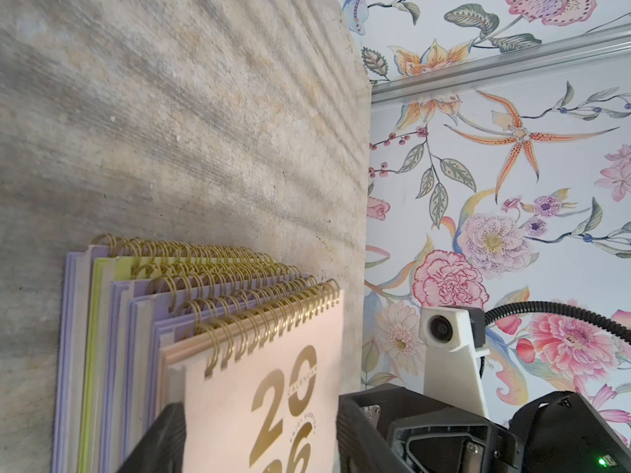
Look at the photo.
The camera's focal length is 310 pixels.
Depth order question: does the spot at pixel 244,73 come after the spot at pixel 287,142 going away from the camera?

No.

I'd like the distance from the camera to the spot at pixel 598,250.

~62.0 centimeters.

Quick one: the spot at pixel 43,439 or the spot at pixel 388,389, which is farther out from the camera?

The spot at pixel 388,389.

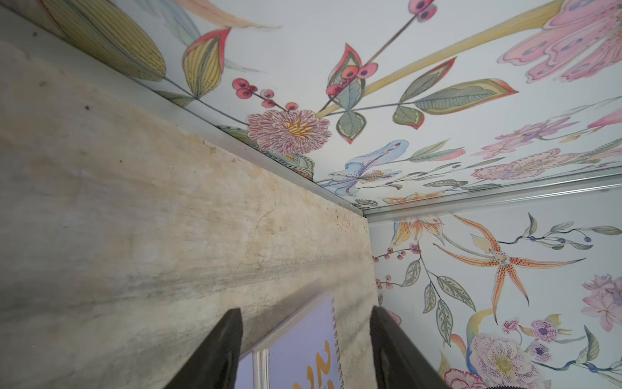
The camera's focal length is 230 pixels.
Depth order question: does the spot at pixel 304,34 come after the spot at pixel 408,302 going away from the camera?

No.

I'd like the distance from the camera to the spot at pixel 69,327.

~9.0 centimeters.

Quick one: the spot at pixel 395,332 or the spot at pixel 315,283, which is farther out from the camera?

The spot at pixel 315,283.

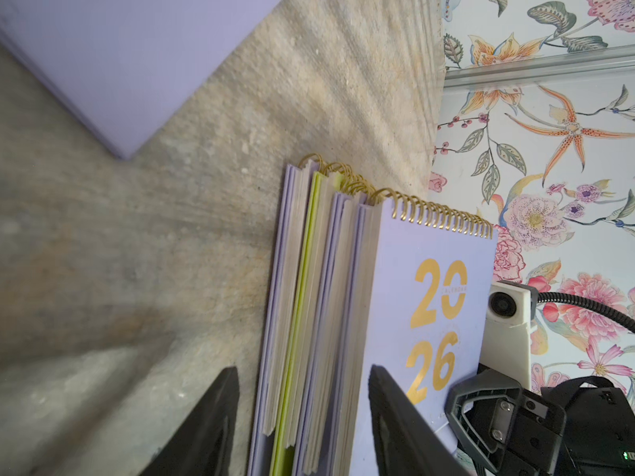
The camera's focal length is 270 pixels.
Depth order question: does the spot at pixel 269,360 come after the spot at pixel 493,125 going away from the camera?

No.

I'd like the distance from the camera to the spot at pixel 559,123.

~62.5 centimeters.

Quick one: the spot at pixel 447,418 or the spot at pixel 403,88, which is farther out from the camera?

The spot at pixel 403,88.

